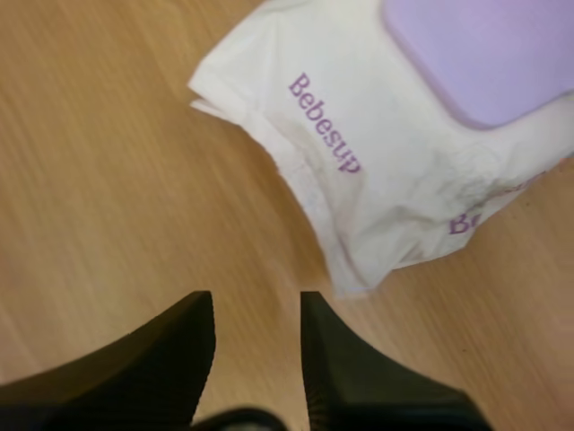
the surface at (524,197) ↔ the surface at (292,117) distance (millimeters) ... 155
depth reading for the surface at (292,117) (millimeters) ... 131
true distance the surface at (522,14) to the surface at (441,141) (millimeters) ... 60
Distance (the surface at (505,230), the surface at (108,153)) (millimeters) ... 217
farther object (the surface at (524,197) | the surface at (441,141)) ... surface at (524,197)
